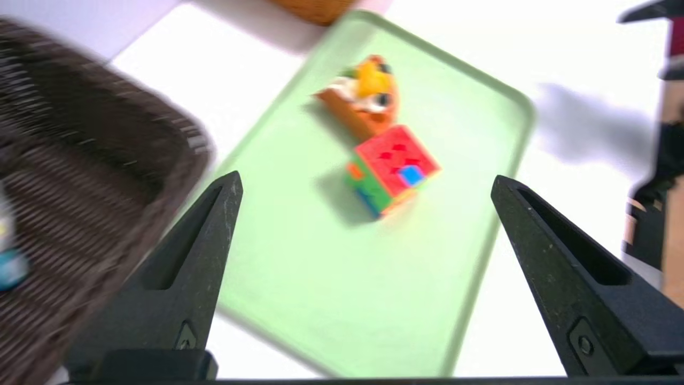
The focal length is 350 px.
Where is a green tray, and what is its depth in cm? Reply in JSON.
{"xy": [352, 286], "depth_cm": 31.0}
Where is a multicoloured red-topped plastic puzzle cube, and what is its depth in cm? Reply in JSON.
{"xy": [393, 164], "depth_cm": 29.9}
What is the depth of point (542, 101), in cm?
44.4
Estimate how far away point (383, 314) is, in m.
0.305
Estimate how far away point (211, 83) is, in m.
0.375
